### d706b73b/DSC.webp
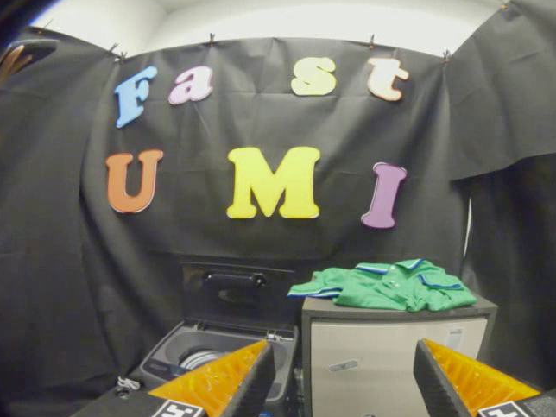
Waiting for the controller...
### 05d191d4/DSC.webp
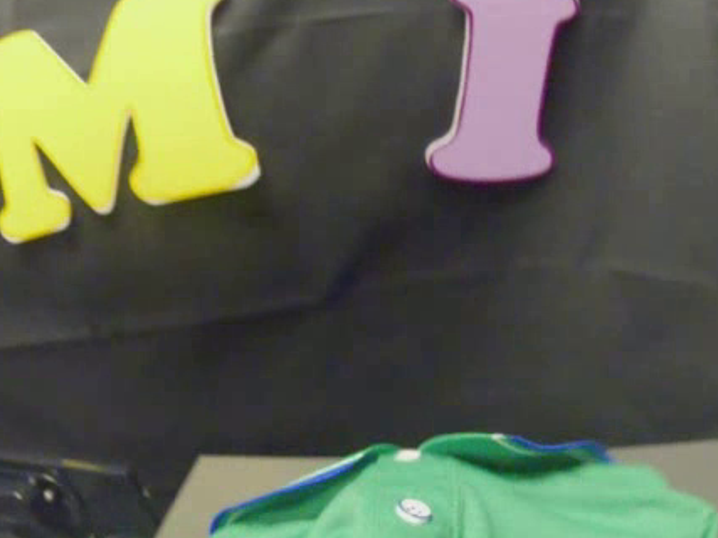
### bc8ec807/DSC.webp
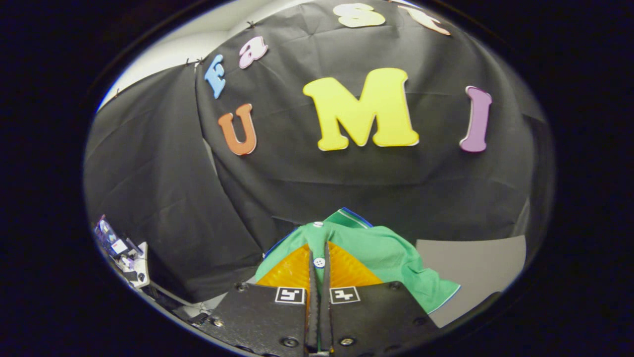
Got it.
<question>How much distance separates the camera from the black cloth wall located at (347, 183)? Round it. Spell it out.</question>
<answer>Twenty-six inches</answer>
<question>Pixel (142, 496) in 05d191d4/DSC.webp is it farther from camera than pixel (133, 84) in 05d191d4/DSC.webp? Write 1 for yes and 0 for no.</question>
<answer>0</answer>
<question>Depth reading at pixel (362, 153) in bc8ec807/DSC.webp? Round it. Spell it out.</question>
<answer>Twenty-two inches</answer>
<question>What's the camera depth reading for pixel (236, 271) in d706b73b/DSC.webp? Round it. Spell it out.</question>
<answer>Thirty-one inches</answer>
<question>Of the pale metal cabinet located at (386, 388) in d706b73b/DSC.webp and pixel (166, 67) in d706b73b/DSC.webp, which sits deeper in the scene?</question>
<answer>Pixel (166, 67) in d706b73b/DSC.webp</answer>
